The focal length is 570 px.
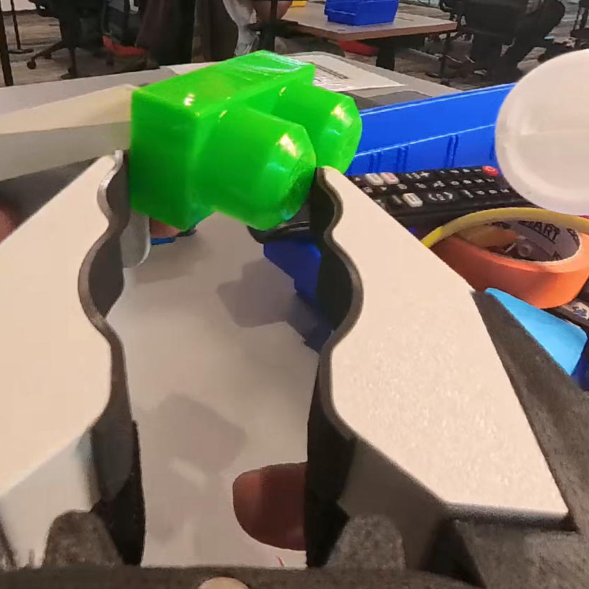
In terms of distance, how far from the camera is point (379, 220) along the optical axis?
4.40 inches

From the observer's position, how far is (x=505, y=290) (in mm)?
326

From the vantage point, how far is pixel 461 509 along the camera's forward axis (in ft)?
0.228

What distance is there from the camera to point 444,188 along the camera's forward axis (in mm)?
330

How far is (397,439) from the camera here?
75mm

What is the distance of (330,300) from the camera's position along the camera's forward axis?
111 mm

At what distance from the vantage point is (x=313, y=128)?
0.144m

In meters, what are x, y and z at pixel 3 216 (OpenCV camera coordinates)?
(-0.079, -0.022, 0.146)

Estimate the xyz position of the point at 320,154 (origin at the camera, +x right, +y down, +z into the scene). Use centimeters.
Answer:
(0.6, -3.8, 14.8)

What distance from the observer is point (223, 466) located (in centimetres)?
24.6

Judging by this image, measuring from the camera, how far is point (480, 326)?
0.303 ft
